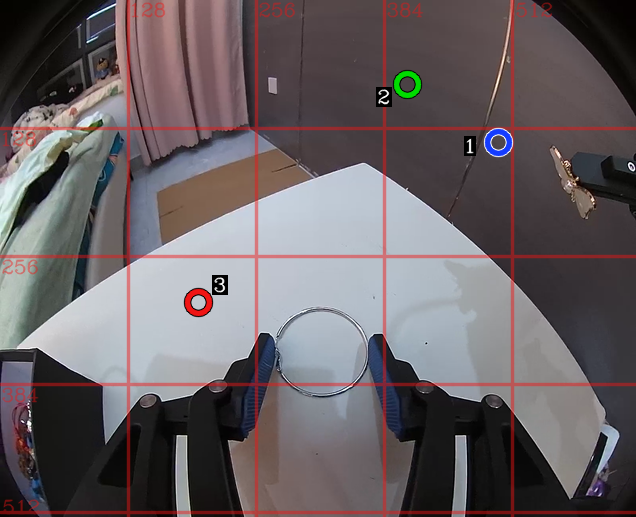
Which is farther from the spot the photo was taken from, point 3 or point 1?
That's point 1.

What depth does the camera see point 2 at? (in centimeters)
The camera is 43.0 cm from point 2.

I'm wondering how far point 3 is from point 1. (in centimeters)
I'd say 55.0 cm.

